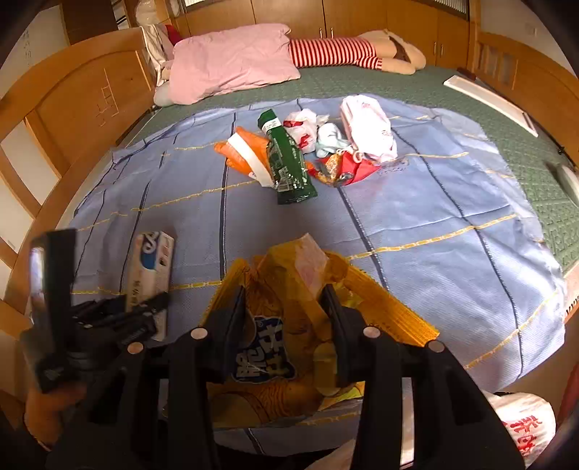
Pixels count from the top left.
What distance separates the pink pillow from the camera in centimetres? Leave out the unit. 61.4
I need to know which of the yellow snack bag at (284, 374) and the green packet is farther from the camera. green packet
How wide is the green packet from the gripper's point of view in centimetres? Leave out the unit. 4.5
